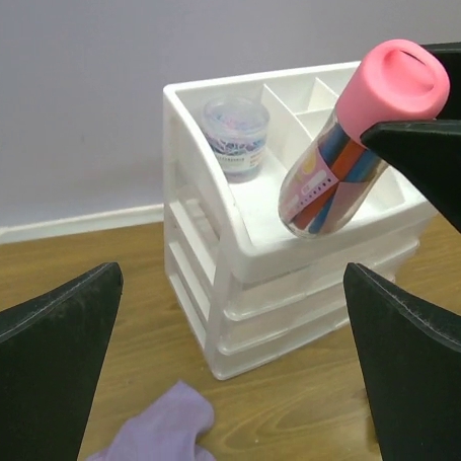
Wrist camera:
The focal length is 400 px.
> fingertips—the white organiser located at 258,289 distance? In millimetres, please. No need to be exact. Answer in JSON.
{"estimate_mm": 182}
